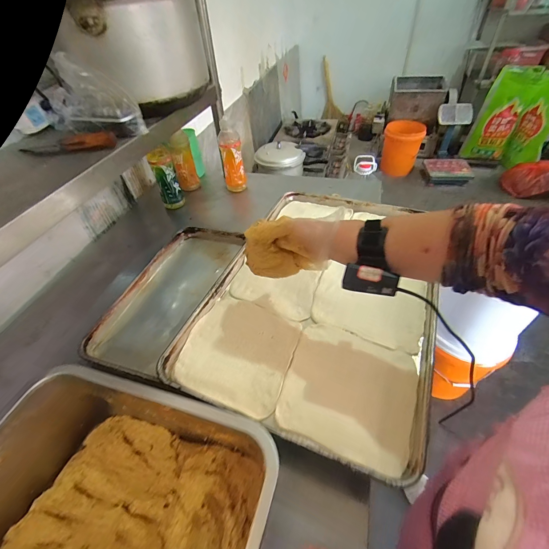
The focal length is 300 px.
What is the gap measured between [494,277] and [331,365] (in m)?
0.265

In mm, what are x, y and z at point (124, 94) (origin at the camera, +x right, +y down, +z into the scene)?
(-296, -355, 587)

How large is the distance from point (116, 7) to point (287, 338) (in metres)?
0.661

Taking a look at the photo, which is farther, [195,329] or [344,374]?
[195,329]

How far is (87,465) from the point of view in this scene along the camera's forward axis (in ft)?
1.379

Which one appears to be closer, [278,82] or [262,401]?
[262,401]

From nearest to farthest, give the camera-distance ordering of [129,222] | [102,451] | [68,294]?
[102,451]
[68,294]
[129,222]

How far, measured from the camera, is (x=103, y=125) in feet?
1.976

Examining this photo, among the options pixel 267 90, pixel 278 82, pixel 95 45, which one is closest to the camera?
pixel 95 45

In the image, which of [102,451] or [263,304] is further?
[263,304]

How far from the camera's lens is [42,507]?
39.0 cm

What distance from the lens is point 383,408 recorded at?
0.436 metres

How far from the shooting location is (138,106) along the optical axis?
0.610m

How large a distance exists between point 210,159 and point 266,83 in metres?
0.975

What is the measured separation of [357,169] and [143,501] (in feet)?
5.855

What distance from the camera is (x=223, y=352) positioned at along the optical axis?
1.684 ft

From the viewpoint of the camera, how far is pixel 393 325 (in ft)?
1.758

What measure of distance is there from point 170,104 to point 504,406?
64.53 inches

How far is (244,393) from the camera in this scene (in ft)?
1.499

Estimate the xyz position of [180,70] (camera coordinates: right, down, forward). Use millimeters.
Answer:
(-219, -479, 697)

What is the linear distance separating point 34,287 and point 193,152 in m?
0.666

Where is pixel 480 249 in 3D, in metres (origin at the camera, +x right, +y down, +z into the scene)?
(0.224, -0.027, 0.324)

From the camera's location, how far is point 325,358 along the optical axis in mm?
500
